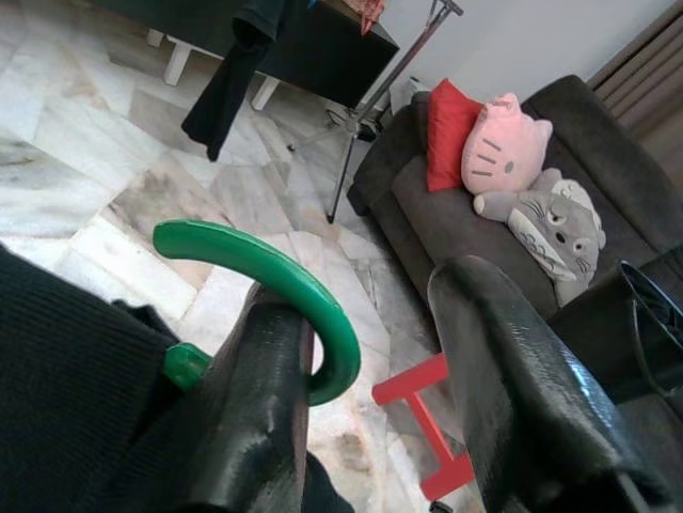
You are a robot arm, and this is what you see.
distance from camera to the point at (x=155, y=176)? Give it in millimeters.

1233 mm

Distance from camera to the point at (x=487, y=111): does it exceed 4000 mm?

no

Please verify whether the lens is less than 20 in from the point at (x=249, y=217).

no

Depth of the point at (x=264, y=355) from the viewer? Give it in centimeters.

6.5 cm

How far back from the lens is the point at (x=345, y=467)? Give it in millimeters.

1033 mm

